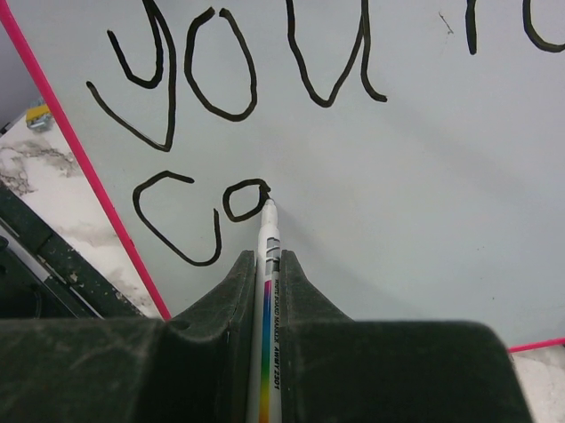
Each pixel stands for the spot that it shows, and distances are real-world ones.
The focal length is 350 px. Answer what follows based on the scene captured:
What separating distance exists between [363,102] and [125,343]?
15.4 centimetres

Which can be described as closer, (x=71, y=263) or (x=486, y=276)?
(x=486, y=276)

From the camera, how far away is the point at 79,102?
15.7 cm

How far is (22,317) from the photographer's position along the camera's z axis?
32.5cm

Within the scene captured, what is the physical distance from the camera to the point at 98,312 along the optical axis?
35.2 centimetres

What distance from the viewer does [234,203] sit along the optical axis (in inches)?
7.32

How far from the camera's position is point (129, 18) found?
0.467 ft

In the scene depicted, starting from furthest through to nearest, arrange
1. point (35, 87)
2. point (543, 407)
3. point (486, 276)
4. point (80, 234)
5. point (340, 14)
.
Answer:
point (35, 87) → point (80, 234) → point (543, 407) → point (486, 276) → point (340, 14)

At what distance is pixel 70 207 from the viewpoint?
0.397m

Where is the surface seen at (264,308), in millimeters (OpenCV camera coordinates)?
(-6, 31, 111)

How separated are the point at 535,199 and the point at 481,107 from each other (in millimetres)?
69

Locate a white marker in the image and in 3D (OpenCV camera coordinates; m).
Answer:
[268, 301], at (-0.005, 0.029, 0.114)

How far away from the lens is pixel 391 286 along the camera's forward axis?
8.64 inches

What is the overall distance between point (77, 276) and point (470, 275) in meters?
0.374

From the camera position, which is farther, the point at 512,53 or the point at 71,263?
the point at 71,263

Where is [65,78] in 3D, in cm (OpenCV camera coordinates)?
(-9.5, -5.8, 15.2)

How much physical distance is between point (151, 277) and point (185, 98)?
108 millimetres

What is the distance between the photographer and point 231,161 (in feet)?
0.572
